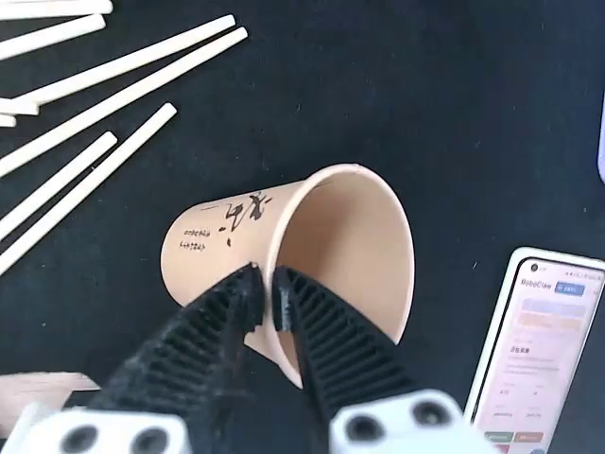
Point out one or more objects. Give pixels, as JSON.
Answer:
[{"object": "paper cup", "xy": [330, 228]}]

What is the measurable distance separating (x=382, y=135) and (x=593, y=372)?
0.236 meters

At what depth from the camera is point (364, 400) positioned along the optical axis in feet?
0.283

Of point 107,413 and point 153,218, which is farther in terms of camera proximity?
point 153,218

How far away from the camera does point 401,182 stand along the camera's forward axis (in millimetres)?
228

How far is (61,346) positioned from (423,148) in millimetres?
204

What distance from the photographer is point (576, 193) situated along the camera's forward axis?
0.254m

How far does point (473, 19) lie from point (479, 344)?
0.184 meters

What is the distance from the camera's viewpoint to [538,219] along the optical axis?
253 mm

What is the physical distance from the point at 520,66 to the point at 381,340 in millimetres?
196

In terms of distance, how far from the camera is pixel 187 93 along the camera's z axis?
193mm

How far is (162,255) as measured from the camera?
0.207m

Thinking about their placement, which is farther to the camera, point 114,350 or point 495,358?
point 495,358

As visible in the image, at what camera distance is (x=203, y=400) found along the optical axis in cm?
8.6

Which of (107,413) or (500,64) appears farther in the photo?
(500,64)

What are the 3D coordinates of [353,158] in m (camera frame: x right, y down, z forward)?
(0.028, -0.032, 0.218)

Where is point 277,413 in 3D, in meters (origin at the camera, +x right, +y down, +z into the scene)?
(-0.012, 0.114, 0.257)

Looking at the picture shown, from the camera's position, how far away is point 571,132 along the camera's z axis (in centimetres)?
24.5
